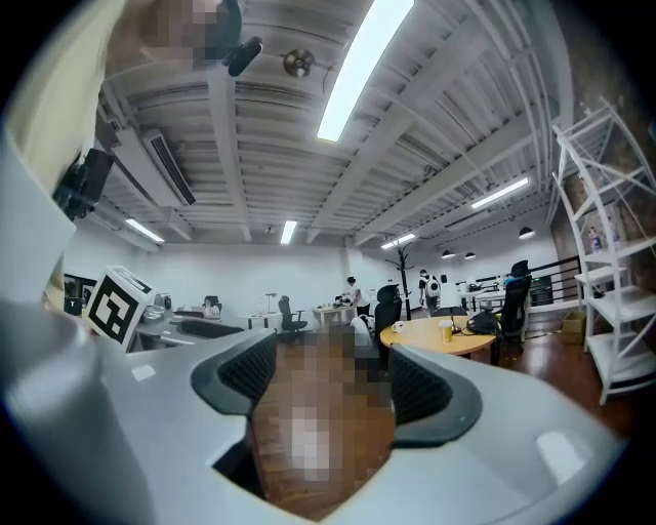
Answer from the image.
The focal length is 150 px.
closer to camera: pixel x=259, y=295 or pixel x=375, y=319?

pixel x=375, y=319

What is the distance between the camera and pixel x=447, y=322? (Unit: m)

roughly 0.79 meters

pixel x=469, y=202 further than 5.1 meters from cam

no

Pixel x=339, y=163 is less than 3 meters from camera, true?

yes

